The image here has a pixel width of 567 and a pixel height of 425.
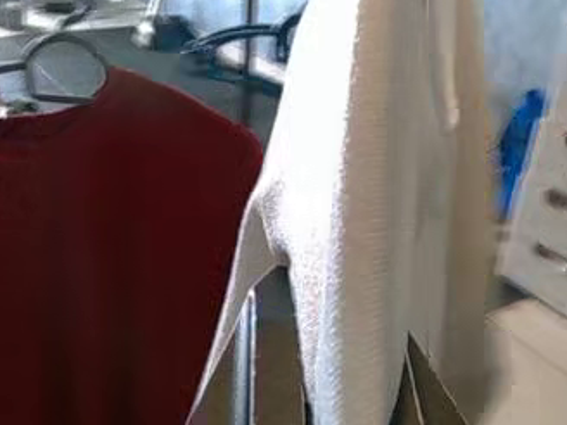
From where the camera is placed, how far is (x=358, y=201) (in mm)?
78

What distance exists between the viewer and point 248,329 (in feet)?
0.281

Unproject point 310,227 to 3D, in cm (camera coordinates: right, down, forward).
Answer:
(0.3, 0.2, 9.0)

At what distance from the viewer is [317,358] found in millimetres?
75

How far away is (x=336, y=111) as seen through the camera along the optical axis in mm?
91

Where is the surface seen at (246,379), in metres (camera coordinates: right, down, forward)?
(-0.004, 0.019, 0.079)

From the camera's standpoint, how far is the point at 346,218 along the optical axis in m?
0.077

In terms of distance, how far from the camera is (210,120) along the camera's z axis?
2.066 ft

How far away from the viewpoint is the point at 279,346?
8.3 cm

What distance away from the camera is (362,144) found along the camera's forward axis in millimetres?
82
